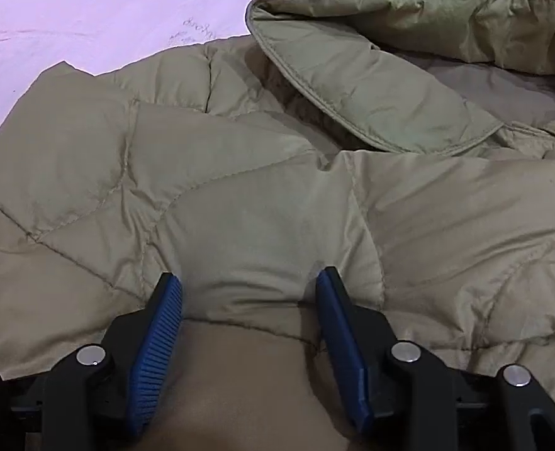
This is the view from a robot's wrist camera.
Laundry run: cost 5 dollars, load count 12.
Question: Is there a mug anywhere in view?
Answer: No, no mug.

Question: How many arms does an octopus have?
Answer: An octopus has eight arms.

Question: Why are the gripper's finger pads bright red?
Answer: They aren't red, the finger pads are blue.

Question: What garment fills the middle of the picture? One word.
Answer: Jacket

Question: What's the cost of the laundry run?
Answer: The laundry run costs 5 dollars.

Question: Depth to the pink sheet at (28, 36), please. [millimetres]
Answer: 276mm

